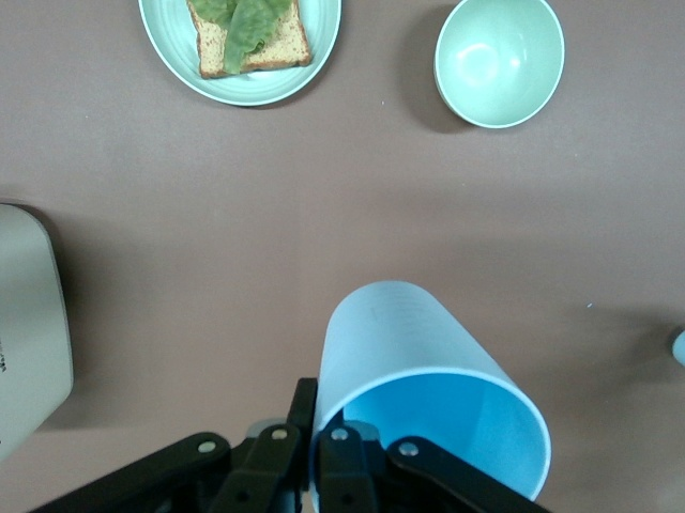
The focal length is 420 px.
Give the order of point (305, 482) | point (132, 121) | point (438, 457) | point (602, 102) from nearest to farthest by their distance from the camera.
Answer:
point (438, 457) → point (305, 482) → point (132, 121) → point (602, 102)

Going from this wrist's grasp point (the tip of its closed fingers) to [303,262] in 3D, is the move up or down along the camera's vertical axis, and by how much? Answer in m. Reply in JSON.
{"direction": "up", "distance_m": 0.061}

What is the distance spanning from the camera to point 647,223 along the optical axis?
20.87 inches

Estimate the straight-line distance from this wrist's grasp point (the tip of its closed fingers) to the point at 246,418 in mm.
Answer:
427

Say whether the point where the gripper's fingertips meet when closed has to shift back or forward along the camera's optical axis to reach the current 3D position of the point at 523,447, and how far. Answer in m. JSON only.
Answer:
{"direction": "back", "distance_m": 0.019}

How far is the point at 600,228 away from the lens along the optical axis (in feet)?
1.726

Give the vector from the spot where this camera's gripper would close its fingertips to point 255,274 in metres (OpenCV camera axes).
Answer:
(-0.099, -0.046, 0.336)

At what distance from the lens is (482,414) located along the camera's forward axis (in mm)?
173

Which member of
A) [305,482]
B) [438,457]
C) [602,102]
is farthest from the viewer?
[602,102]

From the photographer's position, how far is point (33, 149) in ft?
1.458

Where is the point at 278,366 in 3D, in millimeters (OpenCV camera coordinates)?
(-86, 135, 532)

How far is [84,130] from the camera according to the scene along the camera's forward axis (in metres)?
0.445

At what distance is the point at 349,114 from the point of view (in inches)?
18.35

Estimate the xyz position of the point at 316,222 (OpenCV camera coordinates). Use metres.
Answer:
(-0.035, -0.045, 0.492)

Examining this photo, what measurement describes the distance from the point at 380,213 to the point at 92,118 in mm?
333

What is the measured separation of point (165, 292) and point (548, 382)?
522 millimetres

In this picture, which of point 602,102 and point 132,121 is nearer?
point 132,121

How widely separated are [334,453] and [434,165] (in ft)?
1.401

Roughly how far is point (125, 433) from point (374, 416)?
47.8 centimetres

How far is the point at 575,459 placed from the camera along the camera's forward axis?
61.1 centimetres

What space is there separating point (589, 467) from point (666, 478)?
131mm

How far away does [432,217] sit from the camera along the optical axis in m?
0.503

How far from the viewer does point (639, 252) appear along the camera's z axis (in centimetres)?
53.9

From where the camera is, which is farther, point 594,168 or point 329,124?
point 594,168

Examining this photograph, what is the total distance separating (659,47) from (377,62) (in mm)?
332

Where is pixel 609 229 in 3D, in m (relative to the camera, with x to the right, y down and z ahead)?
(0.338, -0.041, 0.527)
